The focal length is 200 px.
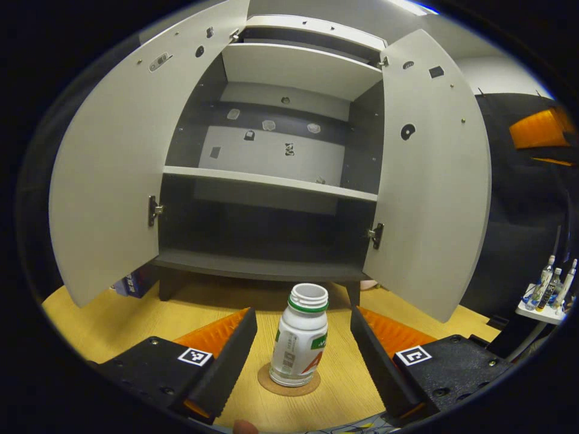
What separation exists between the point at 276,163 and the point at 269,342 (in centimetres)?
57.7

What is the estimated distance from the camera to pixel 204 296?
0.42 metres

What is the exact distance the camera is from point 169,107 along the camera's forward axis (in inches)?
9.57

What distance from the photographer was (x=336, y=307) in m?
0.44

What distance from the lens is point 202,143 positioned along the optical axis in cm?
55.1

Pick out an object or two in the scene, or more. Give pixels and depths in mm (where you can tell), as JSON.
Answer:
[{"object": "small white stand", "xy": [547, 312]}, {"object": "white bottle", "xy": [300, 337]}, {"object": "cabinet", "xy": [259, 272], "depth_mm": 368}, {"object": "round cork coaster", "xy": [289, 392]}]

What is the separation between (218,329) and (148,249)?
0.924ft

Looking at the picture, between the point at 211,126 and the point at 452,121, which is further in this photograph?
the point at 211,126

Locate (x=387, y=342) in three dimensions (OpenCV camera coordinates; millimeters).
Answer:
(56, 86, 81)

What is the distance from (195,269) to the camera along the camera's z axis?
13.08 inches

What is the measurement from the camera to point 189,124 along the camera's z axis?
0.39m

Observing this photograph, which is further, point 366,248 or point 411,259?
point 366,248

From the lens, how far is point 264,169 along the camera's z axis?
619mm

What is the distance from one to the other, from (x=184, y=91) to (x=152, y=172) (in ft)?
0.64

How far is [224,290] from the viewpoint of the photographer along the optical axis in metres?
0.47

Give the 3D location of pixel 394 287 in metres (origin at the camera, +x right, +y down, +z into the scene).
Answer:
(0.193, 0.149, 0.298)

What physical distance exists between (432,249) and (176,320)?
0.51 m

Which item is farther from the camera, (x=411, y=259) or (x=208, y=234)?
(x=208, y=234)
